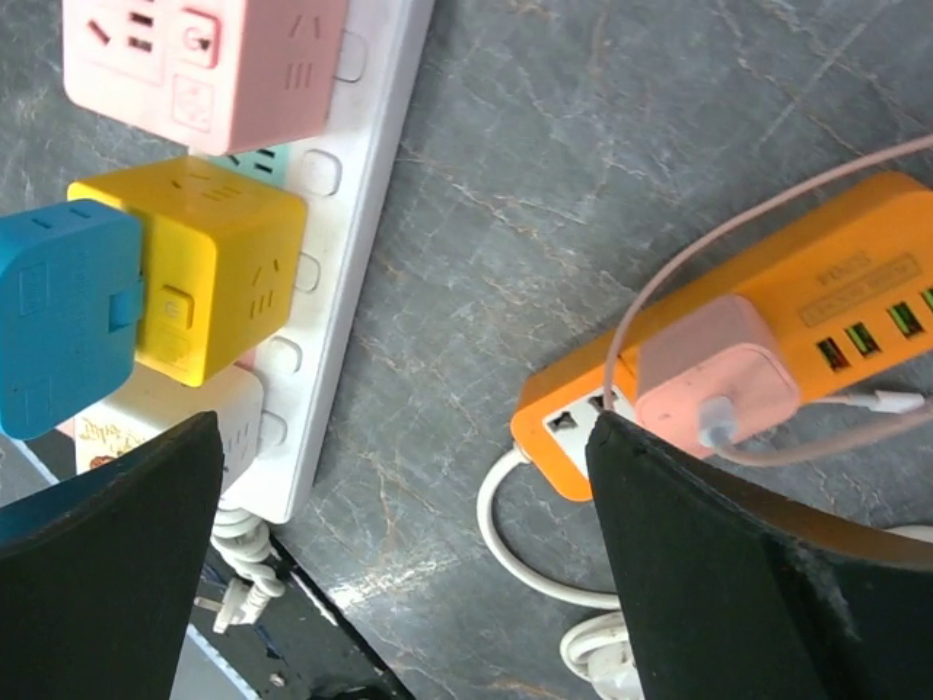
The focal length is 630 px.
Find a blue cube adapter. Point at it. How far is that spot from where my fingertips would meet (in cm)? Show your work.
Where the fingertips would meet: at (404, 423), depth ≈ 15.0 cm
Blue cube adapter: at (43, 283), depth ≈ 16.6 cm
Ahead = object depth - fingertip depth = 16.6 - 15.0 = 1.6 cm
Right of the fingertips ≈ -9.6 cm
Down from the fingertips ≈ -3.5 cm
Distance = sqrt(ahead^2 + right^2 + down^2) = sqrt(1.6^2 + (-9.6)^2 + (-3.5)^2) = 10.3 cm
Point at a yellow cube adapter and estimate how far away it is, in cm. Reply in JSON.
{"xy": [222, 222], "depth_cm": 20.3}
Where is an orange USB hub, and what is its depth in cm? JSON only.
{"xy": [871, 283], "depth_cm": 19.2}
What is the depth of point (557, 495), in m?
0.301
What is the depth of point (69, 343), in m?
0.184
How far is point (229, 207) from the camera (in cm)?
21.3
